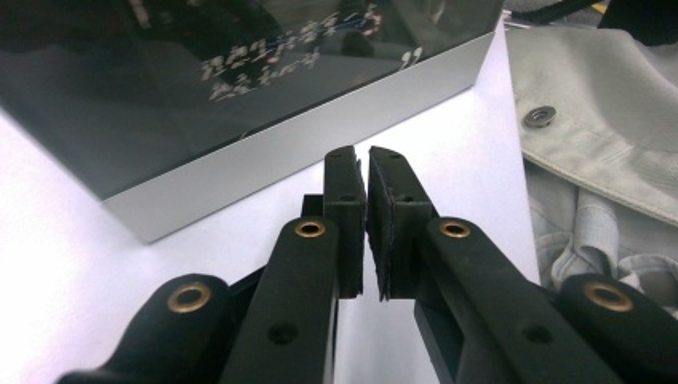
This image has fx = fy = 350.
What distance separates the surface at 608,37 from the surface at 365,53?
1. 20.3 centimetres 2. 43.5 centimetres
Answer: 1
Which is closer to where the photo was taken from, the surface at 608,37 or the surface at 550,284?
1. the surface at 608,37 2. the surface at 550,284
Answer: 2
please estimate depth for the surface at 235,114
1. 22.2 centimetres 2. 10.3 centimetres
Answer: 2
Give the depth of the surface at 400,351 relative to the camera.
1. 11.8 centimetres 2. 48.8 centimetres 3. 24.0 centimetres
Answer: 1
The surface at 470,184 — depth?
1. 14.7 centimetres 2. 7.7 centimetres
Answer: 1
